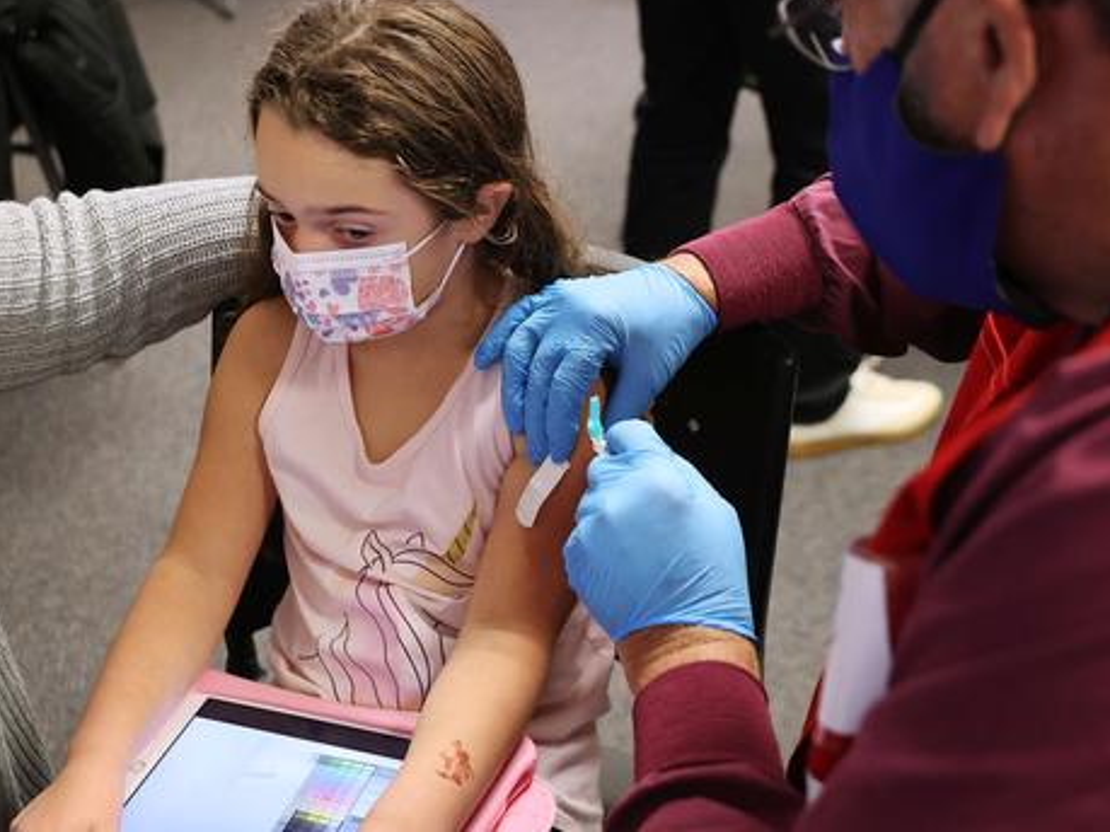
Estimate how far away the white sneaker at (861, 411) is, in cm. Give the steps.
Opposite edges: (791, 425), (945, 397)
Actual size parallel to the image plane: about 27.8 cm
Size in pixels = sqrt((945 - 791)^2 + (425 - 397)^2) = 157 px
Focal length: about 1460 px
Distance from the camera = focal length * actual size / size in pixels = 1460 * 27.8 / 157 = 258.5 cm
